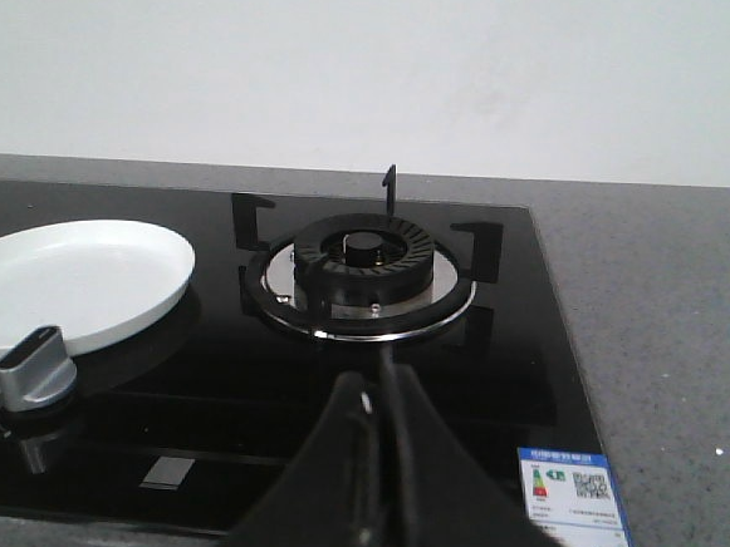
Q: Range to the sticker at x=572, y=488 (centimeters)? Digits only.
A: 31.1
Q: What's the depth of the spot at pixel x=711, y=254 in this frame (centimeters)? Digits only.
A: 55.6
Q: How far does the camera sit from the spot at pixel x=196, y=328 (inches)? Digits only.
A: 17.0
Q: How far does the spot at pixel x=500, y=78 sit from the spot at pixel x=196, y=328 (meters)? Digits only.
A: 0.434
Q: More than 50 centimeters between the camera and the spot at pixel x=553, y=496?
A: no
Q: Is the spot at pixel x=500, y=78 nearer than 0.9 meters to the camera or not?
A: yes
